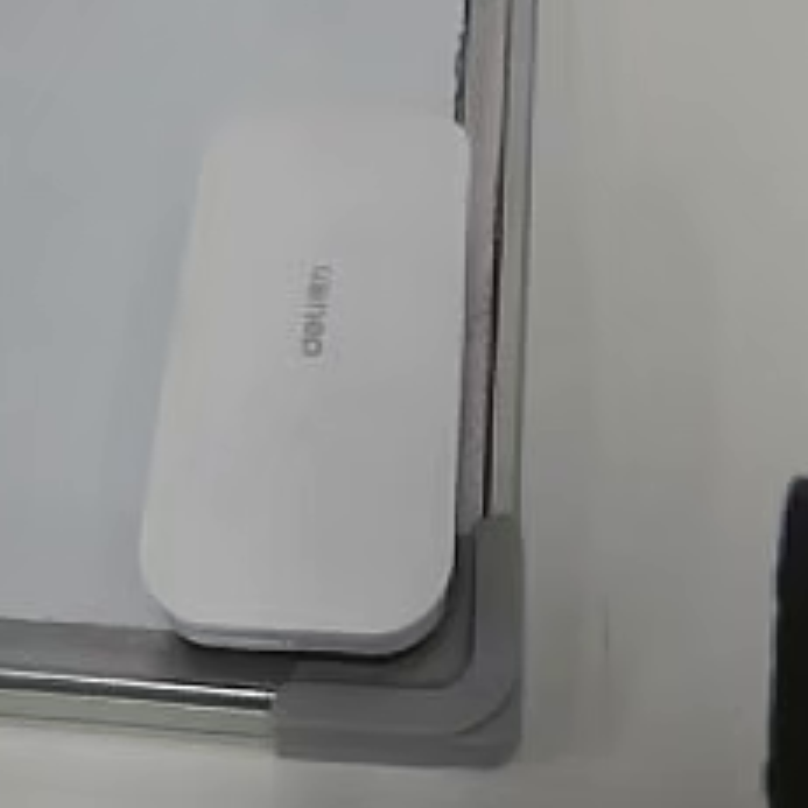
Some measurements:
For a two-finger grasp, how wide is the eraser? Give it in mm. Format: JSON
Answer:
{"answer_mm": 63}
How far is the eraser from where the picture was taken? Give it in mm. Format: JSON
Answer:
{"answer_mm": 360}
